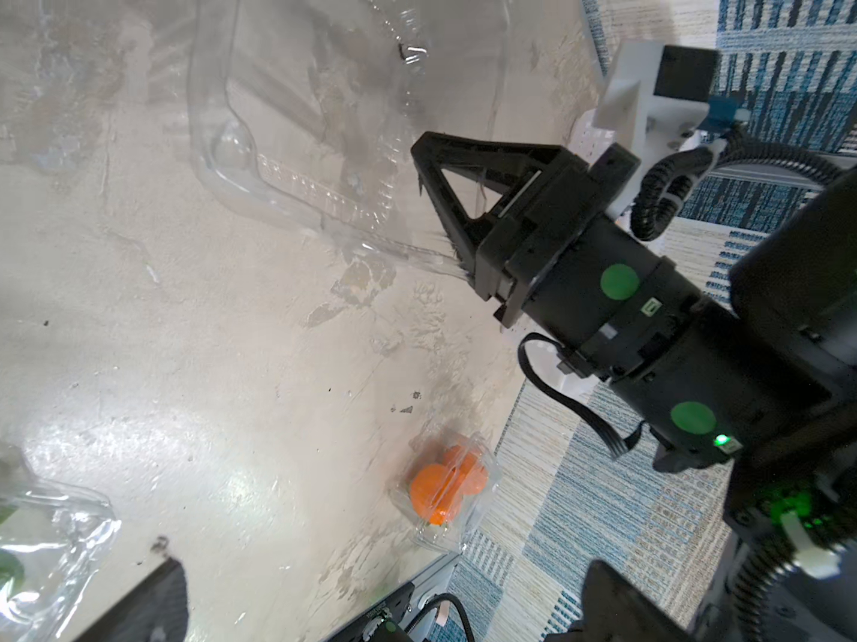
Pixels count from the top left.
If I wanted my jaws lined up with the container at 319,83, how far would I slide sideways? Use centimeters. Format: JSON Positive means right.
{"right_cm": -4}
Relative to my fingertips, how far to the side is the orange at 435,498? Use centimeters. Format: JSON Use signs: + is right.
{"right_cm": 6}
What's the along-axis gap between the gripper tips and the orange at 435,498? Use centimeters. Format: JSON
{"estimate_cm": 28}
